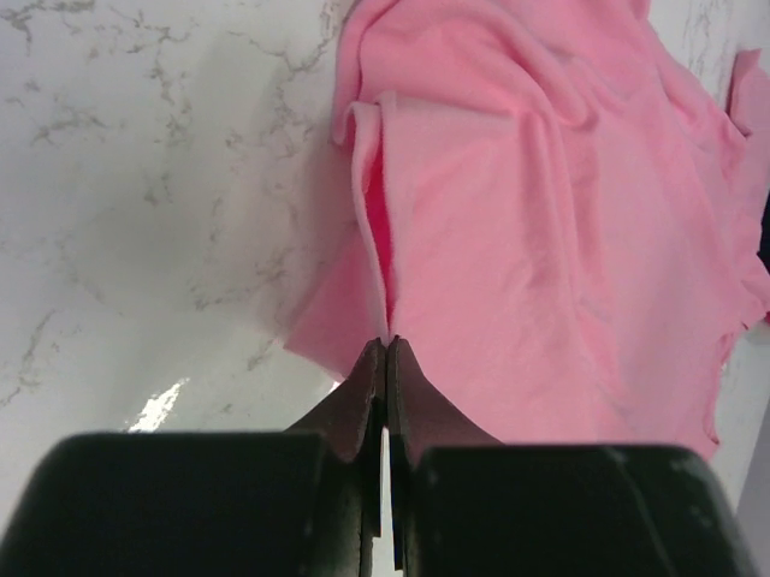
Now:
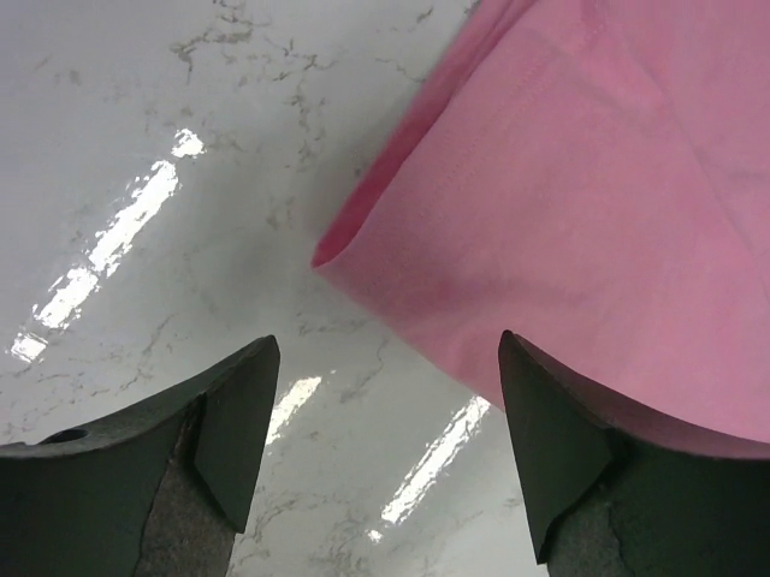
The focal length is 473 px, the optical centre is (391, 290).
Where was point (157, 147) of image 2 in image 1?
[2, 126]
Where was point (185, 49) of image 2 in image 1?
[19, 17]
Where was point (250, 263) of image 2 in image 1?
[134, 244]
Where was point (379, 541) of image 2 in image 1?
hidden
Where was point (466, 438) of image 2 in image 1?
hidden
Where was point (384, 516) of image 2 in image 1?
hidden
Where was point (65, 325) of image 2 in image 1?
out of view
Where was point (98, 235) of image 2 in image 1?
out of view
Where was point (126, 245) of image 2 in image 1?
out of view
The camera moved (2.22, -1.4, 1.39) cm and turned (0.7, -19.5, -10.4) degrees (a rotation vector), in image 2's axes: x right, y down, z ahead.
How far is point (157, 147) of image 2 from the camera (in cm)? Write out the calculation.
Match in image 1: (2, 126)
Lens distortion: small
Without the rotation = (2, 126) rotated by (-0.7, 19.5, 10.4) degrees = (247, 117)
Parallax in x = 247 - 157 = 90 px
Pixels from centre = 247 - 391 = -144 px
Depth = (focal length * move right - pixels from centre * move ahead) / parallax = (473 * 2.22 - (-144) * 1.39) / 90 = (1050.06 - (-200.16)) / 90 = 1250.22 / 90 = 13.9 cm
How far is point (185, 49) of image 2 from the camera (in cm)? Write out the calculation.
Match in image 1: (19, 17)
Lens distortion: small
Without the rotation = (19, 17) rotated by (-0.7, 19.5, 10.4) degrees = (274, 27)
Parallax in x = 274 - 185 = 89 px
Pixels from centre = 274 - 391 = -117 px
Depth = (focal length * move right - pixels from centre * move ahead) / parallax = (473 * 2.22 - (-117) * 1.39) / 89 = (1050.06 - (-162.63)) / 89 = 1212.69 / 89 = 13.6 cm
